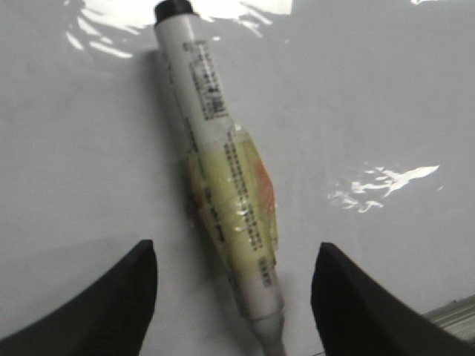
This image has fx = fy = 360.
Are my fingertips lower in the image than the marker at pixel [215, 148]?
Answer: yes
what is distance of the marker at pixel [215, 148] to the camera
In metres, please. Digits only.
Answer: 0.107
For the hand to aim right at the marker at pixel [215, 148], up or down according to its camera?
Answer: up
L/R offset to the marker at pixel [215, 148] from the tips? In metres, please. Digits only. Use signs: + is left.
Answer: +0.006
